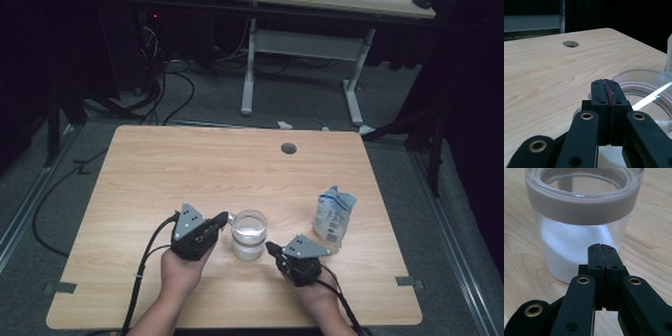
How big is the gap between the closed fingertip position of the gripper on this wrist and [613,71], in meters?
0.259

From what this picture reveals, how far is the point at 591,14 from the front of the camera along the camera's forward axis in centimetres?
179.5

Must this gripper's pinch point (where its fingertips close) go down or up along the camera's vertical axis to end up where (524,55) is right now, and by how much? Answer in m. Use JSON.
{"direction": "up", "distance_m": 0.077}

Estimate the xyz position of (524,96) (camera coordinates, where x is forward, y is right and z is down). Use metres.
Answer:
(0.264, -0.110, 0.021)

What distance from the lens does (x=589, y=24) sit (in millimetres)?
1876

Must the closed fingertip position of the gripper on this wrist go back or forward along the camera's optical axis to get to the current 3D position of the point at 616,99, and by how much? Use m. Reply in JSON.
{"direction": "back", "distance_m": 0.028}

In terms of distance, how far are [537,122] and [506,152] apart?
5.4 centimetres

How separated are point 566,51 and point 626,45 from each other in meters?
0.212

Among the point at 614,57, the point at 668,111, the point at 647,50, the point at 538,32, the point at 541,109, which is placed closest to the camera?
the point at 668,111

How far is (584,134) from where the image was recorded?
0.194ft

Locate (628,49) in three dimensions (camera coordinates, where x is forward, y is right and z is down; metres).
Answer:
(0.485, 0.131, -0.111)

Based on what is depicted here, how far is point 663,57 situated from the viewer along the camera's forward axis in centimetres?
46.5

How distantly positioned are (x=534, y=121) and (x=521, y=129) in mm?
21

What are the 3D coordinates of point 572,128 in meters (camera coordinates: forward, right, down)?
(0.062, -0.006, 0.018)

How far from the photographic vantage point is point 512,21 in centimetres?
141.2

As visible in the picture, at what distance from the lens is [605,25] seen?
1.582 m

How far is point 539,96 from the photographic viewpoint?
268mm

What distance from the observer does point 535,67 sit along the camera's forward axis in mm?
338

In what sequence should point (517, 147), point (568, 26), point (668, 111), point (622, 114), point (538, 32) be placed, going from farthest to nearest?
1. point (568, 26)
2. point (538, 32)
3. point (517, 147)
4. point (668, 111)
5. point (622, 114)

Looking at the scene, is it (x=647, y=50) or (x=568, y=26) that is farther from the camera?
(x=568, y=26)

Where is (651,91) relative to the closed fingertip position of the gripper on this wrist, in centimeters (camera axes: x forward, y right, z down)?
(5.6, 6.1, 0.1)

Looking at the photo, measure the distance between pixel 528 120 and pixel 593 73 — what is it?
17.9cm

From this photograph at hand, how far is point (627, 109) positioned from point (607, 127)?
0.015 m

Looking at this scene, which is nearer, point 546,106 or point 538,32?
point 546,106

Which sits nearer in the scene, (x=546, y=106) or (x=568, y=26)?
(x=546, y=106)

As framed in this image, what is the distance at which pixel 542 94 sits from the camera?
0.273 m

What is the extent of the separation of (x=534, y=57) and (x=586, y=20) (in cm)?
162.9
